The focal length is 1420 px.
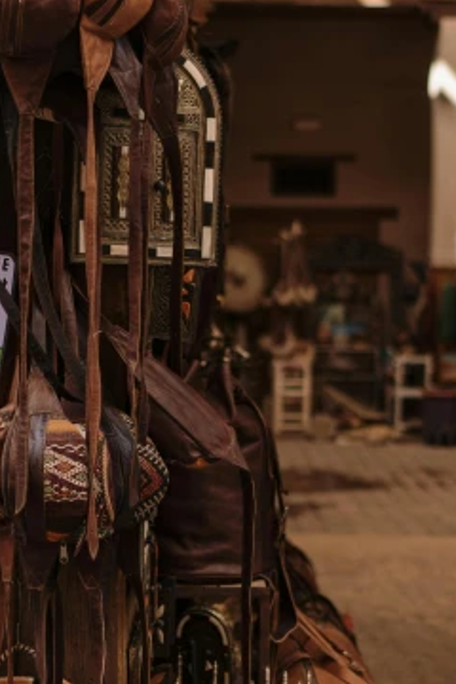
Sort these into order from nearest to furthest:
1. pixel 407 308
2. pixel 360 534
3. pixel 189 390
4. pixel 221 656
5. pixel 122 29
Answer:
pixel 122 29, pixel 189 390, pixel 221 656, pixel 360 534, pixel 407 308

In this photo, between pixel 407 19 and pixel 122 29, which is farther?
pixel 407 19

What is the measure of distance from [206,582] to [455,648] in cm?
318

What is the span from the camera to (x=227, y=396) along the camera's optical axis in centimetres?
380

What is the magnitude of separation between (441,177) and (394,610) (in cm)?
878

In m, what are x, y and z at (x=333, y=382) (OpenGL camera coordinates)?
(1.16, -0.45, -15.81)

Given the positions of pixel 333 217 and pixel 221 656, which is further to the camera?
pixel 333 217

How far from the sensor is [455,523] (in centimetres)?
984

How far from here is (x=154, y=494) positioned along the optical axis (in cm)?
293

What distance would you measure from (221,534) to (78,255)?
0.91 metres

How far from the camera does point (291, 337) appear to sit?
48.4 ft

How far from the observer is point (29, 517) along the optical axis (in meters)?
2.73

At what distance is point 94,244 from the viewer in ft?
9.16

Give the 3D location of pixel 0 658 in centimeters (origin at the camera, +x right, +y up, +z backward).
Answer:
(-52, -72, -321)

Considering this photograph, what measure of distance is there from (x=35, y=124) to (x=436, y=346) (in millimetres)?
12038

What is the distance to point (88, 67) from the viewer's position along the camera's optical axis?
2.67 metres

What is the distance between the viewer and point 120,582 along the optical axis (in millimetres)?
3267

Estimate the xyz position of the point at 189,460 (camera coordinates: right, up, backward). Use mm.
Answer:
(-87, -264, -3163)

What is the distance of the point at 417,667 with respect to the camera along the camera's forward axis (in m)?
6.20

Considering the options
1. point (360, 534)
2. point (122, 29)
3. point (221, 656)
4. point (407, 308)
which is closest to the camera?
point (122, 29)

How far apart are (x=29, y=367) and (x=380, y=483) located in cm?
898

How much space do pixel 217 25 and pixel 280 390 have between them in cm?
492

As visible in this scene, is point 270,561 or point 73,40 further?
point 270,561
